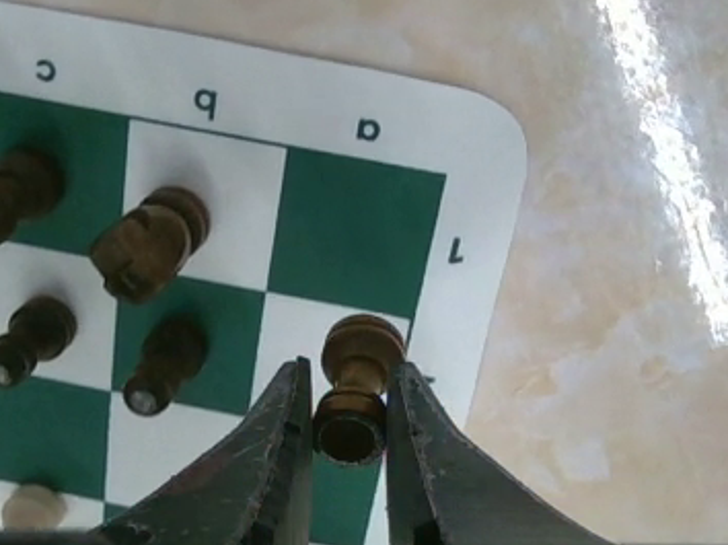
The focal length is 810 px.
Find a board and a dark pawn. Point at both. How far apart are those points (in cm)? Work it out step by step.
Board: pixel (358, 190), depth ≈ 18.8 cm
Dark pawn: pixel (42, 325), depth ≈ 19.7 cm
Gap across the image ≈ 8.4 cm
Depth gap = 19.7 - 18.8 = 0.9 cm
Straight-line distance = √(gap across the image² + depth gap²) = √(8.4² + 0.9²) = 8.4 cm
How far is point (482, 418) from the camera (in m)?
0.21
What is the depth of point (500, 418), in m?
0.21
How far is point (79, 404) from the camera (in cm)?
21.6
